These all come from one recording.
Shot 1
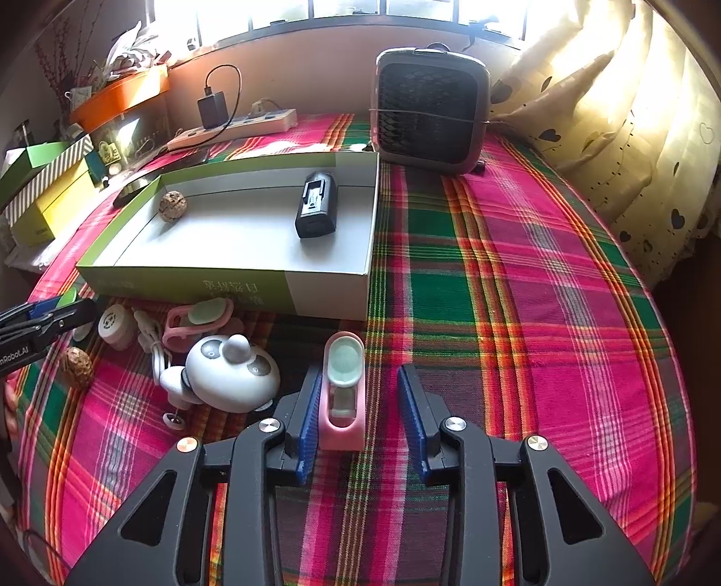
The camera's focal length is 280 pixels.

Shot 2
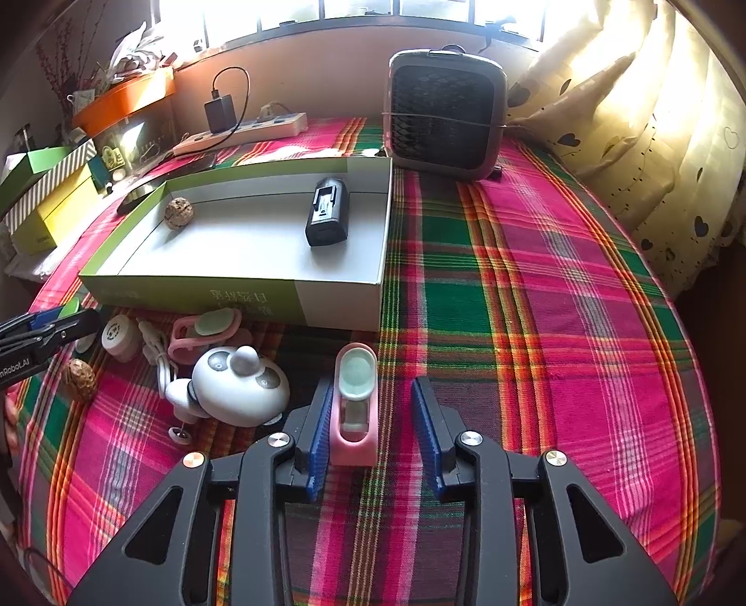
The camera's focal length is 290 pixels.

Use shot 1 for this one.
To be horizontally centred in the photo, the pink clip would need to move right.
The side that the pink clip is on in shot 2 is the left.
